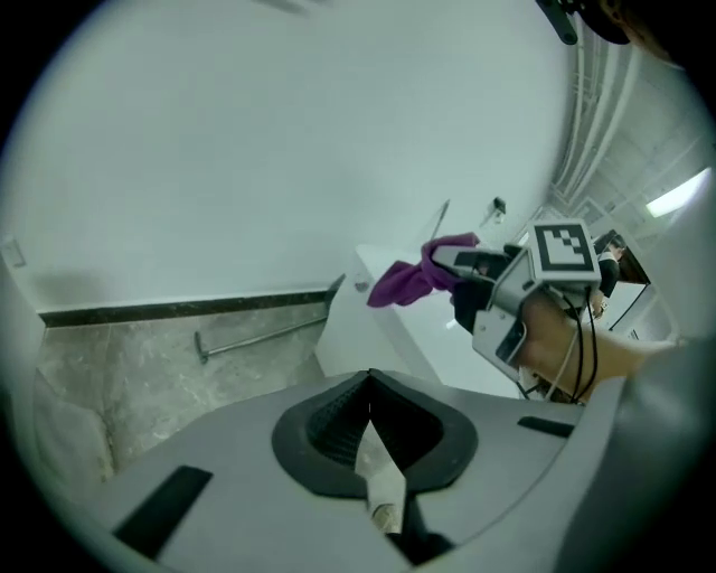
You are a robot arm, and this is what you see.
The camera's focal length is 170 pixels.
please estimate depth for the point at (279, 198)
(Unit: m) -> I'd estimate 0.431 meters.
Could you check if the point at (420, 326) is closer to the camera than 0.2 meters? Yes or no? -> No
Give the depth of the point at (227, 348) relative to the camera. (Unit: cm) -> Depth: 52.3 centimeters.
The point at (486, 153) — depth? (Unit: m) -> I'd say 0.665 meters.
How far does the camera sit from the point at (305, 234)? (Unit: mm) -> Around 582 millimeters.
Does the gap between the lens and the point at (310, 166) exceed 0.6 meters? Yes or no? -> No
